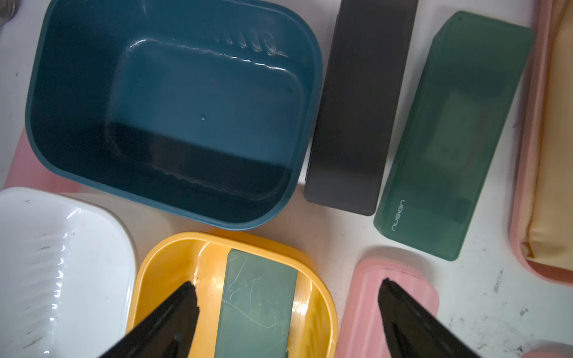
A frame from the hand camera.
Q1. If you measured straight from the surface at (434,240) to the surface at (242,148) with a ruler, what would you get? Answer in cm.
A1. 20.0 centimetres

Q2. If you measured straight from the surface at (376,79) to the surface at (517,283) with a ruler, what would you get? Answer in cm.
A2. 22.7 centimetres

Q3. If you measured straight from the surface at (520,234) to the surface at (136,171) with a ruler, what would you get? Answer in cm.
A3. 38.4 centimetres

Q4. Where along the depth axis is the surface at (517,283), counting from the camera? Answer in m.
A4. 0.193 metres

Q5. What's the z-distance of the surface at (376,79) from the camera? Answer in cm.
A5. 18.2 centimetres

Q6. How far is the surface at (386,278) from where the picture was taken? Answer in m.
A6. 0.190 metres

